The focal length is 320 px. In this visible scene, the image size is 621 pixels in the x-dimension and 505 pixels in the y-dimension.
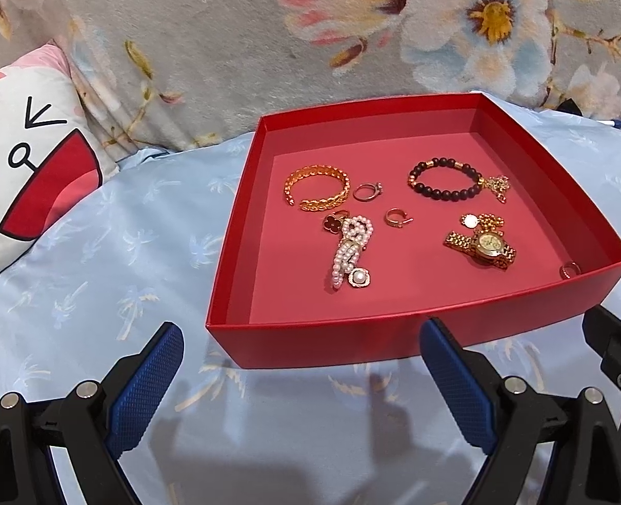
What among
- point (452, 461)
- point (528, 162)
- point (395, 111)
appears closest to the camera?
point (452, 461)

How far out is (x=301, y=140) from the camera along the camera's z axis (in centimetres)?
31.9

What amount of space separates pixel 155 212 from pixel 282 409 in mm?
246

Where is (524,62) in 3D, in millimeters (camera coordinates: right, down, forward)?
(296, -250, 296)

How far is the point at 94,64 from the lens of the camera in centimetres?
34.8

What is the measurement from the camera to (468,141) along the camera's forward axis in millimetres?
294

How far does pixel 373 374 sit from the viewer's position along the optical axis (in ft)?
0.51

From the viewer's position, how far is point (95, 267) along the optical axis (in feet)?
0.86

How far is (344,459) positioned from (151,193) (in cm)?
33.1

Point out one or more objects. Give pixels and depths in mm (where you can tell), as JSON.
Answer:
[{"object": "silver ring", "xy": [367, 192]}, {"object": "pale blue sheet", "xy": [94, 258], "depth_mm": 272}, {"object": "small hoop earring", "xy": [397, 217]}, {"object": "fine gold chain", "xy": [497, 187]}]

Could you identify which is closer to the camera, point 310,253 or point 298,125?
point 310,253

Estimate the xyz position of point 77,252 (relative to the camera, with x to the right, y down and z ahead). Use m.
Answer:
(-0.263, 0.005, 0.287)

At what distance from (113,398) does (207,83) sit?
1.391 feet

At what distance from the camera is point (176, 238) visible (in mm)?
269

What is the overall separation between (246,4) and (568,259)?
422mm

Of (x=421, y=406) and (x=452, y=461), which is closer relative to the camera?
(x=452, y=461)

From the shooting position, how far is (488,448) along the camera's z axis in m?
0.06

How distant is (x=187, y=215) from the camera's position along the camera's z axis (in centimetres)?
29.1
